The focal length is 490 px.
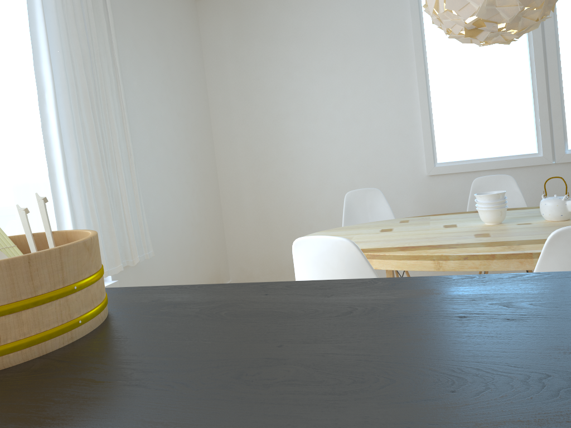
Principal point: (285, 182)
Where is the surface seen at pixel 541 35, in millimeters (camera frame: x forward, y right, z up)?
(3714, 1924, 1111)

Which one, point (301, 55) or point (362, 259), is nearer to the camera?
point (362, 259)

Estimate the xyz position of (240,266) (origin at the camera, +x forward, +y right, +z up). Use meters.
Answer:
(4.64, -0.43, -0.78)

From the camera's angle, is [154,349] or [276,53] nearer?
[154,349]

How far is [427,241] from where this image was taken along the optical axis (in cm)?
223

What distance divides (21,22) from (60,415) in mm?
2728

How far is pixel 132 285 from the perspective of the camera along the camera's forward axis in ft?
10.6

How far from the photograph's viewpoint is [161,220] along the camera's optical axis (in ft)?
12.0

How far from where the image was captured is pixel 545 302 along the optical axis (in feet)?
2.11

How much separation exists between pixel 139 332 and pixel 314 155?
3696 mm

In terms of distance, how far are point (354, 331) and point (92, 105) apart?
2646 millimetres

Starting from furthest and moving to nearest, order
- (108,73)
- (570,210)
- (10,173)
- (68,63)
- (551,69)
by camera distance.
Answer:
(551,69) → (108,73) → (68,63) → (10,173) → (570,210)

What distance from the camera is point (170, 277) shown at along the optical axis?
3.68 m

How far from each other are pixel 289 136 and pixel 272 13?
1098 mm

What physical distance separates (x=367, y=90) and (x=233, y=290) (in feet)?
11.5

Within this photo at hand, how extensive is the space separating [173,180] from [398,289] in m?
3.26

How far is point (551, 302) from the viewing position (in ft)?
2.11

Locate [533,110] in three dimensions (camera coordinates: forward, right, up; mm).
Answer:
(3823, 1924, 560)

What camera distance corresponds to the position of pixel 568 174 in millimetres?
3781

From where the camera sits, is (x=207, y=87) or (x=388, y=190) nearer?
(x=388, y=190)

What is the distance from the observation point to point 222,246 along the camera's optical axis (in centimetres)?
459

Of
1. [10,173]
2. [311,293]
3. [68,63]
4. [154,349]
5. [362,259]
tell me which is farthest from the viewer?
[68,63]

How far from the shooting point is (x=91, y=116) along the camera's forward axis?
2838 millimetres
